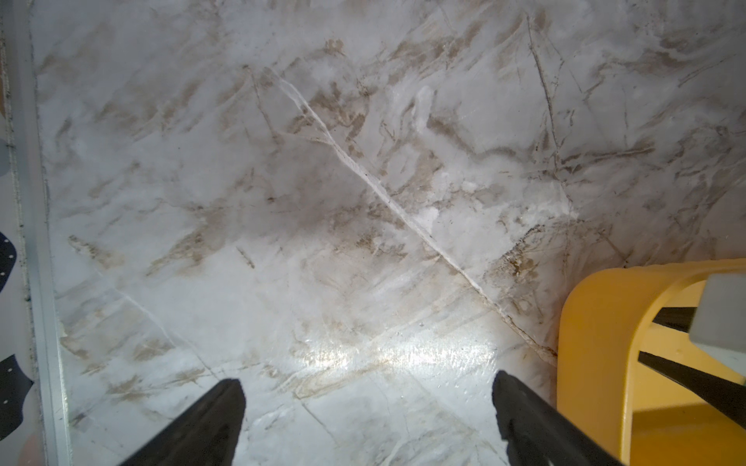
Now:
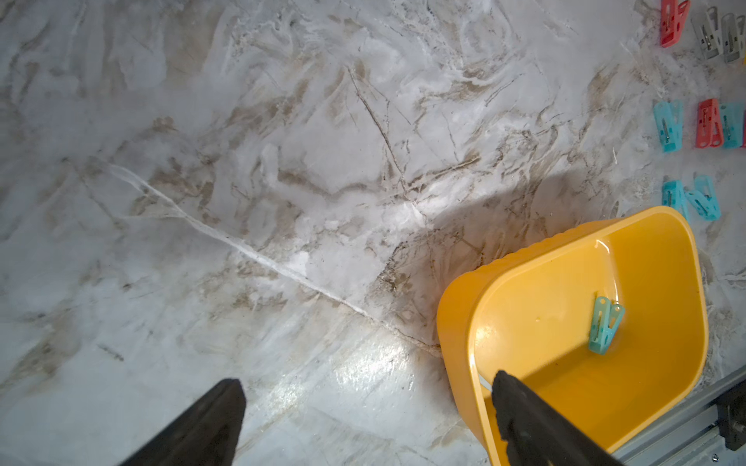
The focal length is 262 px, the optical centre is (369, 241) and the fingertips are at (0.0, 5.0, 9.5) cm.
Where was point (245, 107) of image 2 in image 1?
[412, 43]
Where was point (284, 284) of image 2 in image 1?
[407, 236]
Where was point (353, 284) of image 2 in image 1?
[476, 256]
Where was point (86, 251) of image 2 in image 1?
[245, 158]
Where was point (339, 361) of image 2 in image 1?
[442, 332]
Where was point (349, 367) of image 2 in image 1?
[451, 341]
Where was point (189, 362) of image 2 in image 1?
[306, 287]
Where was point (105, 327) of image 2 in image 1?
[246, 233]
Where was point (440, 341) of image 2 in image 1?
[554, 344]
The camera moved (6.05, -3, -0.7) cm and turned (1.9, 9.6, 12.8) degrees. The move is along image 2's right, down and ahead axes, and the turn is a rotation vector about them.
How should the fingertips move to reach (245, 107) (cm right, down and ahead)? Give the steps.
Match in image 1: (412, 43)
Lens distortion: small
Without the rotation = (412, 43) rotated by (-1.9, -9.6, -12.8) degrees = (325, 57)
Parallax in x = 325 − 245 = 80 px
Pixels from centre = 325 − 369 = -44 px
Depth = (focal length × move right − pixels from centre × move ahead) ÷ parallax = (262 × 6.05 − (-44) × (-0.7)) ÷ 80 = (1585.1 − 30.8) ÷ 80 = 1554.3 ÷ 80 = 19.4 cm
Right of the camera ≈ -9.2 cm
Down from the camera ≈ -9.4 cm
Offset = (right, down, depth) − fingertips = (-9.2, -9.4, 19.4) − (0.0, 5.0, 9.5) = (-9.2, -14.4, 9.9) cm
Between the fingers? no
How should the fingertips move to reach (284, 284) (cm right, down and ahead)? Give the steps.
Match in image 1: (407, 236)
Lens distortion: small
Without the rotation = (407, 236) rotated by (-1.9, -9.6, -12.8) degrees = (362, 241)
Parallax in x = 362 − 284 = 78 px
Pixels from centre = 362 − 369 = -7 px
Depth = (focal length × move right − pixels from centre × move ahead) ÷ parallax = (262 × 6.05 − (-7) × (-0.7)) ÷ 78 = (1585.1 − 4.9) ÷ 78 = 1580.2 ÷ 78 = 20.3 cm
Right of the camera ≈ -6.6 cm
Down from the camera ≈ 3.1 cm
Offset = (right, down, depth) − fingertips = (-6.6, 3.1, 20.3) − (0.0, 5.0, 9.5) = (-6.6, -1.9, 10.8) cm
Between the fingers? no
